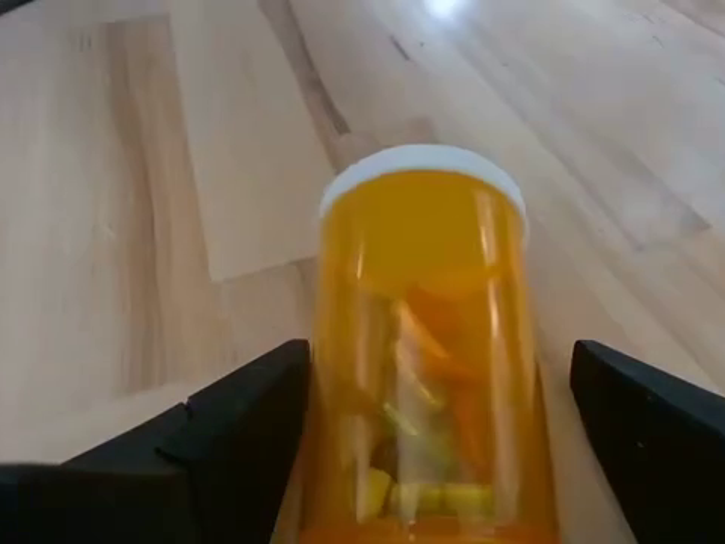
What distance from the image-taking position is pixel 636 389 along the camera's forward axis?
7.9 cm

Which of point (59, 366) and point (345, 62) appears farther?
point (345, 62)

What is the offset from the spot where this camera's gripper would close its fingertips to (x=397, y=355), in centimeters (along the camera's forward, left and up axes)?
(-1.8, 1.3, 0.3)

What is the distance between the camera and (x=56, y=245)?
0.14m

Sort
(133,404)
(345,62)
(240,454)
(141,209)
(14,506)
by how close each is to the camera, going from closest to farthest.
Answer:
(14,506)
(240,454)
(133,404)
(141,209)
(345,62)

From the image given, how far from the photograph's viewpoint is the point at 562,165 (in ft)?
0.47

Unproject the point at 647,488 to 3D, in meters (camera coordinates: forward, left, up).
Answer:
(0.077, -0.047, -0.036)

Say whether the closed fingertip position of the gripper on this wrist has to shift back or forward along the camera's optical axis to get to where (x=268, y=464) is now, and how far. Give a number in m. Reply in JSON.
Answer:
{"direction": "back", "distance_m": 0.025}

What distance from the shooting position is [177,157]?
0.510 feet

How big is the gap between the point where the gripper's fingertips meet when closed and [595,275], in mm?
43

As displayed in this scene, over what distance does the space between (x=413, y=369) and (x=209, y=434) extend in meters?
0.04

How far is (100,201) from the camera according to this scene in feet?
0.48

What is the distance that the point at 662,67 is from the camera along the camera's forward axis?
0.569 feet

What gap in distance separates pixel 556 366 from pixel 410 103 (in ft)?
0.34

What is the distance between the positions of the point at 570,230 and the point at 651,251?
21 millimetres

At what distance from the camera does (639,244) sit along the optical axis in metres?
0.12

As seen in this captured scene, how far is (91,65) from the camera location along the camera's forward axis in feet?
0.64

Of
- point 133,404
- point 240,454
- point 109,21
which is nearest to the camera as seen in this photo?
point 240,454

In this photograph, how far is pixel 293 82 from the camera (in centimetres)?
17.9

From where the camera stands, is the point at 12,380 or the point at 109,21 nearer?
the point at 12,380

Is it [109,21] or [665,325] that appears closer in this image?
[665,325]

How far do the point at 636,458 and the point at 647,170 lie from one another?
95 mm

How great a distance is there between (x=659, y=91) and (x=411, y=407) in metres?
0.15

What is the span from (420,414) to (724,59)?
18.9 centimetres

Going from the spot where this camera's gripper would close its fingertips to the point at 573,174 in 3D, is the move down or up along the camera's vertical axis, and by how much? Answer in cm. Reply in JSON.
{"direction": "up", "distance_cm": 4.7}

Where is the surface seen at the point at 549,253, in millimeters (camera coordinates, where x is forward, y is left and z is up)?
(122, -48, 5)

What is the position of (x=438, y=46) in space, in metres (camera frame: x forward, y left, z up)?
(0.190, -0.030, 0.089)
